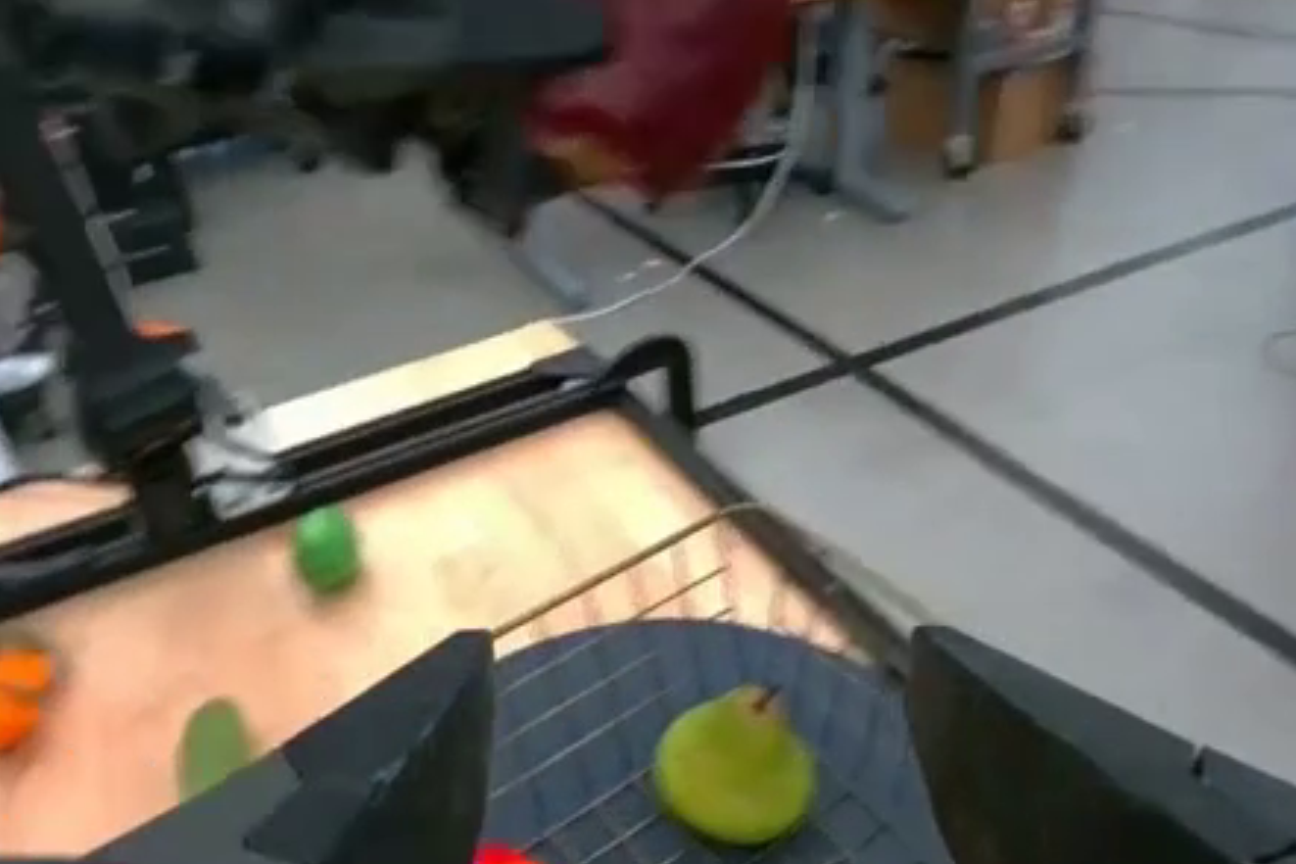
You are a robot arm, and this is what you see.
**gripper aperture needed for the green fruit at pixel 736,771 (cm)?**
7 centimetres

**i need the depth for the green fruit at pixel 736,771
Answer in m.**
0.46 metres

